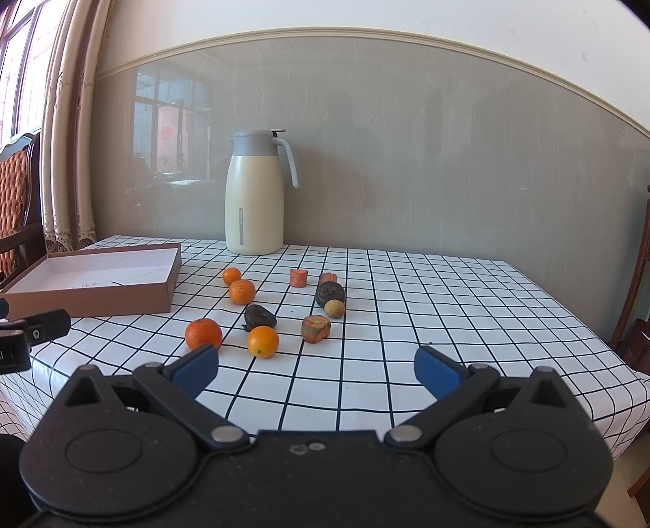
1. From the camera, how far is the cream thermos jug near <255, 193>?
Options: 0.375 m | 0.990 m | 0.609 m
0.609 m
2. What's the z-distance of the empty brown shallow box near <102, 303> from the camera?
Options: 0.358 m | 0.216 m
0.358 m
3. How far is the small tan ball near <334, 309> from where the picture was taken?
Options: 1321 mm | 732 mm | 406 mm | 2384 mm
406 mm
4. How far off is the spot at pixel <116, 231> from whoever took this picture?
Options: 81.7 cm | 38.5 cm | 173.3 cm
81.7 cm
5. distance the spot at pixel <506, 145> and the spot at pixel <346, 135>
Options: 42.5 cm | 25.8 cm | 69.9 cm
42.5 cm
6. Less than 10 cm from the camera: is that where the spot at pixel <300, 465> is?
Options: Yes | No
Yes
